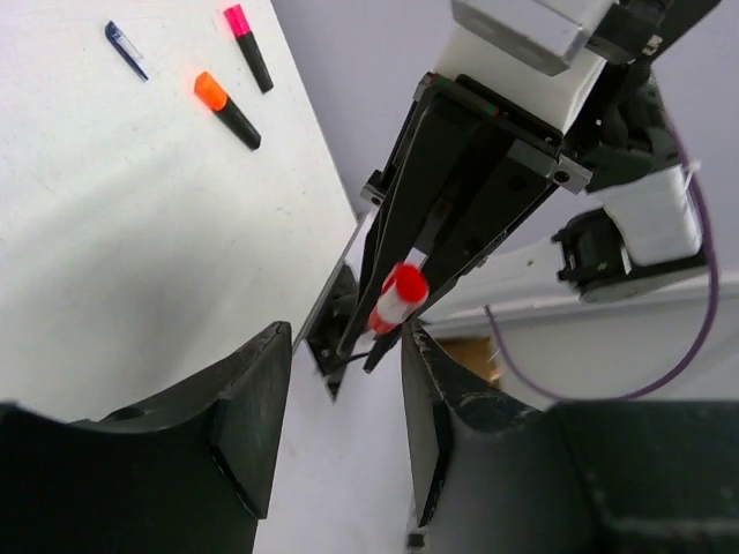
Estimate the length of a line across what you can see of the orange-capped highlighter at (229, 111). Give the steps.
True size ≈ 10.4 cm
Endpoints: (197, 78), (260, 144)
Size in the image = √((260 - 197)² + (144 - 78)²) = 91 px
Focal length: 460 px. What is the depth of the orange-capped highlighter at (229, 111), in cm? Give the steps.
Depth = focal length × true size / size in the image = 460 × 10.4 / 91 = 52.6 cm
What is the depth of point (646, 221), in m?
0.382
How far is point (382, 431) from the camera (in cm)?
81.3
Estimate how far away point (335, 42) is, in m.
0.738
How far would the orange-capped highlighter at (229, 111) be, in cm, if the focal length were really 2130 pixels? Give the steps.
Depth = focal length × true size / size in the image = 2130 × 10.4 / 91 = 243.4 cm
